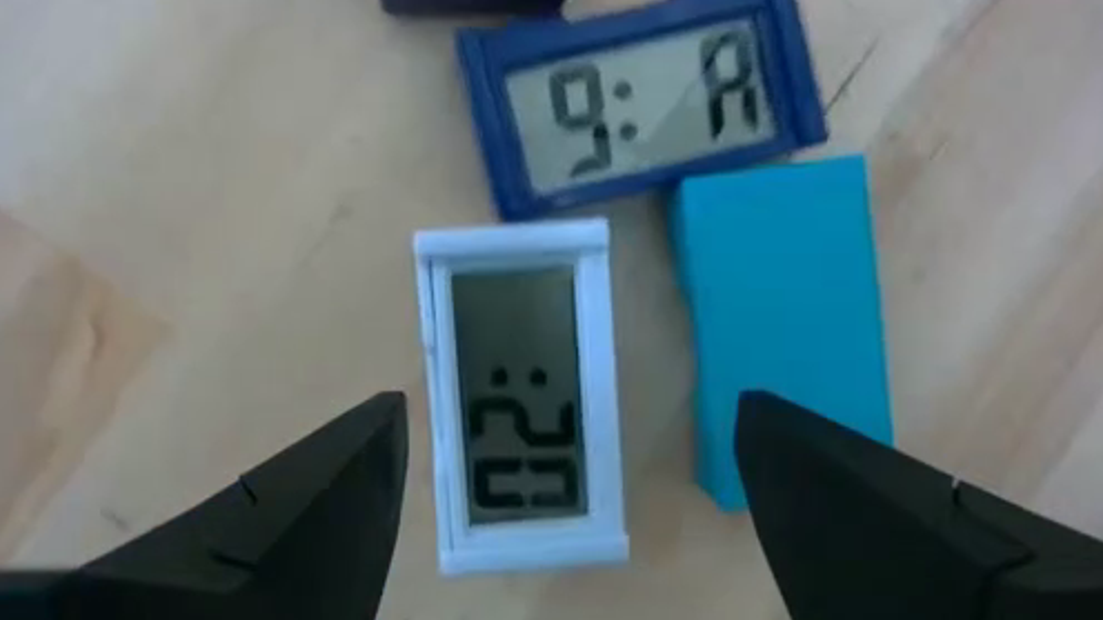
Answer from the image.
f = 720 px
<question>Would you be wrong to say the teal block at (770,225) is in neither the centre nor the right of the picture?
1. yes
2. no</question>
<answer>1.</answer>
<question>What sign is the teal block at (770,225)'s horizontal offset from centre if leftward counts as positive, positive or negative?
1. positive
2. negative</question>
<answer>2.</answer>
